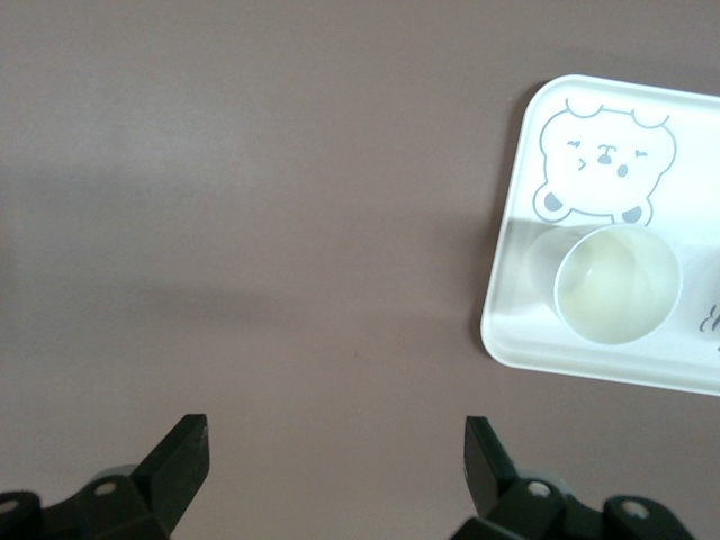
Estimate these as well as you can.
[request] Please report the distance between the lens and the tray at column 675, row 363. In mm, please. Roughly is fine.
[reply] Around 356 mm.
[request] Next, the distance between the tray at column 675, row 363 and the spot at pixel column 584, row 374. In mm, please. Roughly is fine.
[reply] Around 81 mm.
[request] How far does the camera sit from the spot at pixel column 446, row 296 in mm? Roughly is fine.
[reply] Around 349 mm.
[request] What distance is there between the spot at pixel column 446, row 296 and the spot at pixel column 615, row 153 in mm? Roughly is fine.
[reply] Around 165 mm.
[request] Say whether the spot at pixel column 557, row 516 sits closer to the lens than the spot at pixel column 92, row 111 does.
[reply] Yes.
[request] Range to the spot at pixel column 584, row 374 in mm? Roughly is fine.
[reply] Around 347 mm.
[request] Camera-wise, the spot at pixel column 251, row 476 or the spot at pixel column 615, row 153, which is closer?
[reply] The spot at pixel column 615, row 153.
